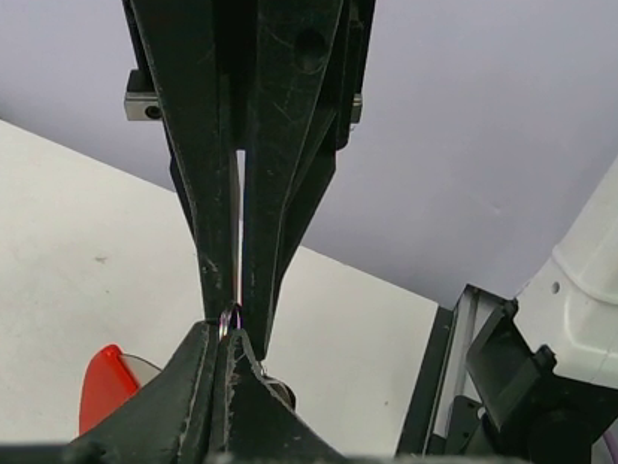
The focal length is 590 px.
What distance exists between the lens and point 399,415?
0.488m

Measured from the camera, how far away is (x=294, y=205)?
186mm

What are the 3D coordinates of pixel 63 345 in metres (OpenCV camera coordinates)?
(-0.194, 0.089, 0.440)

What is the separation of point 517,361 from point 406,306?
11.00 inches

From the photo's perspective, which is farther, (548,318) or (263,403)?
(548,318)

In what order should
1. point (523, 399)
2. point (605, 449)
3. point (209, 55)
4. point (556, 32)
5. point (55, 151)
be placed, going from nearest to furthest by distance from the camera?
point (209, 55) < point (523, 399) < point (605, 449) < point (556, 32) < point (55, 151)

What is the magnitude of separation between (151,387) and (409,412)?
43.2 centimetres

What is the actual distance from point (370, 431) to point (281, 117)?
1.218 feet

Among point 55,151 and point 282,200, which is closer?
point 282,200

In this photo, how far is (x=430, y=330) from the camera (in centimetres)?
61.3

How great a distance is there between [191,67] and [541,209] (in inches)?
22.68

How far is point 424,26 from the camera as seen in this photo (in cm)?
61.4

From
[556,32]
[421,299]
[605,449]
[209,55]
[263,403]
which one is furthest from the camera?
[421,299]

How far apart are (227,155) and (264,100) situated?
0.053ft

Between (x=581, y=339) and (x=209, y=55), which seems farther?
(x=581, y=339)

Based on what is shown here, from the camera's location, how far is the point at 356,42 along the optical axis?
17.2 centimetres

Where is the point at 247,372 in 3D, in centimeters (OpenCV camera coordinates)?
(-1.2, 2.6, 10.7)

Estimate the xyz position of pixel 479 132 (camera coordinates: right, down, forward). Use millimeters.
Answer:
(174, -102, 637)

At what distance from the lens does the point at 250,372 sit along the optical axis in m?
0.107

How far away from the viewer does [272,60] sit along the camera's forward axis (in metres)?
0.140

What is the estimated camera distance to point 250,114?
14.8 centimetres

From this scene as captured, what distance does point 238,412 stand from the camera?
0.287 feet

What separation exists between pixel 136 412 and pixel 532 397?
30.5 centimetres
